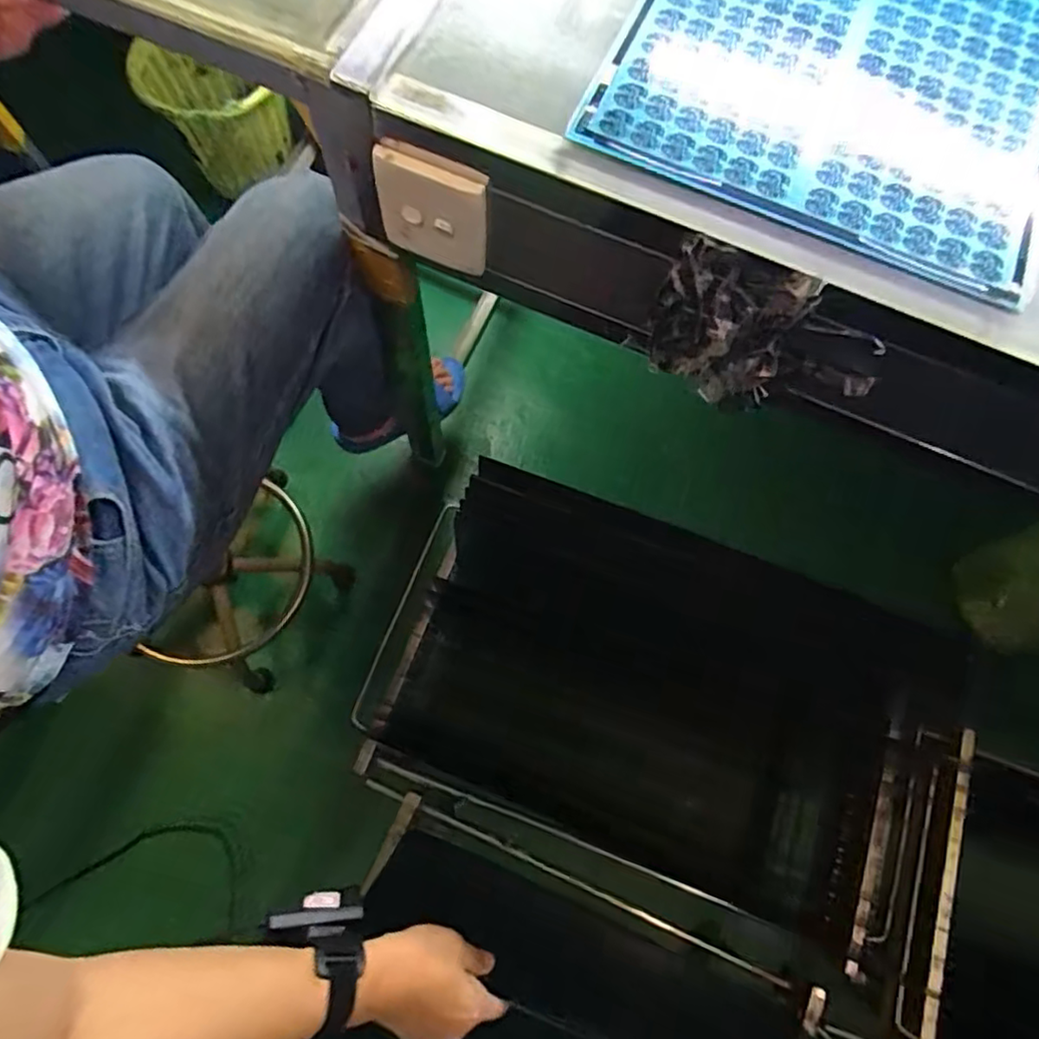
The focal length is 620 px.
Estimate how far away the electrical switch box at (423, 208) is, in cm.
47.1
